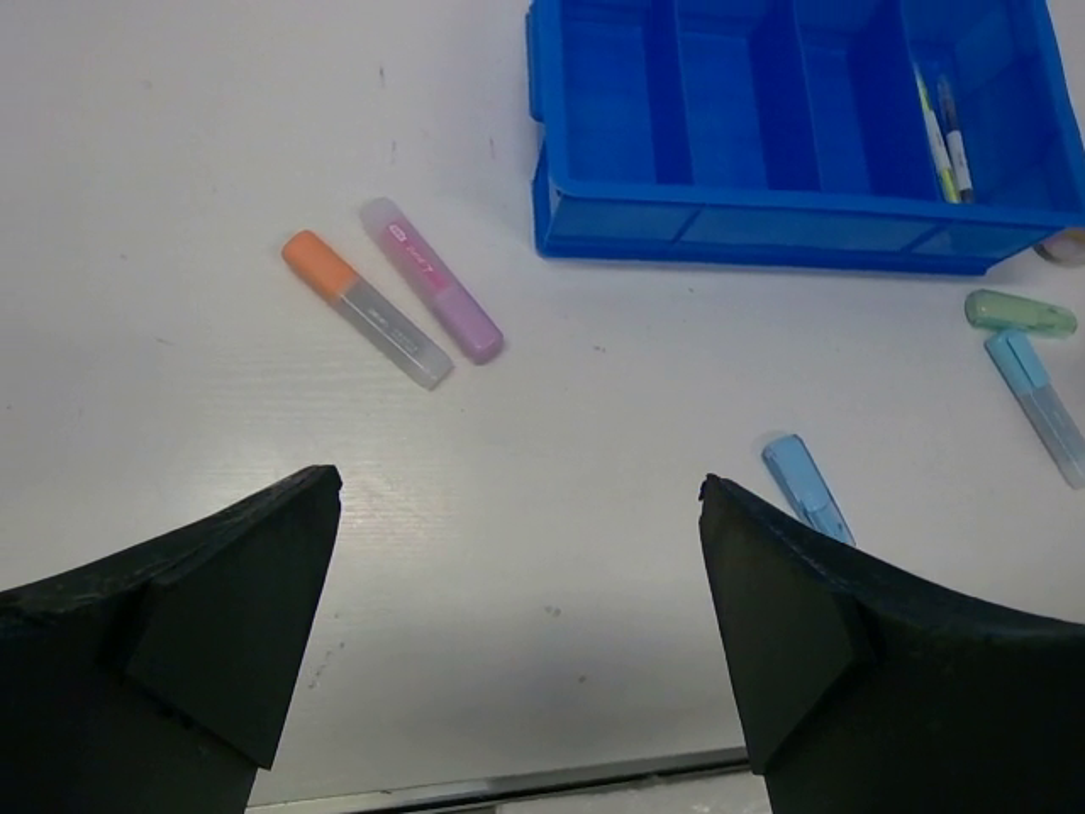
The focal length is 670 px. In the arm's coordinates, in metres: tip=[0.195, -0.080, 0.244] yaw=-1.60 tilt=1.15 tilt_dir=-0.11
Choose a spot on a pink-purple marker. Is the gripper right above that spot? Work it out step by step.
Pink-purple marker: pixel (404, 246)
Spot straight below the gripper: (450, 549)
Gap right in the image ≈ -0.037 m
Gap up in the image ≈ 0.174 m
Image right, in the arm's axes = (cos(yaw), sin(yaw)) = (cos(-1.60), sin(-1.60)) = (-0.029, -1.000)
Image up, in the arm's axes = (-sin(yaw), cos(yaw)) = (1.000, -0.029)
Move = gap right × image right + gap up × image up = -0.037 × (-0.029, -1.000) + 0.174 × (1.000, -0.029) = (0.175, 0.032) m
New position = tip + move = (0.195, -0.080) + (0.175, 0.032) = (0.370, -0.048) m
Distance to move = √(0.175² + 0.032²) = 0.178 m
Lined up (within 0.02 m)? 0.178 ≥ 0.02, so no
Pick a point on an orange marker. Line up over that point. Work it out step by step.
Orange marker: pixel (307, 253)
Spot straight below the gripper: (450, 549)
Gap right in the image ≈ -0.091 m
Gap up in the image ≈ 0.163 m
Image right, in the arm's axes = (cos(yaw), sin(yaw)) = (cos(-1.60), sin(-1.60)) = (-0.029, -1.000)
Image up, in the arm's axes = (-sin(yaw), cos(yaw)) = (1.000, -0.029)
Move = gap right × image right + gap up × image up = -0.091 × (-0.029, -1.000) + 0.163 × (1.000, -0.029) = (0.166, 0.086) m
New position = tip + move = (0.195, -0.080) + (0.166, 0.086) = (0.361, 0.006) m
Distance to move = √(0.166² + 0.086²) = 0.187 m
Lined up before the move (within 0.02 m)? 0.187 ≥ 0.02, so no
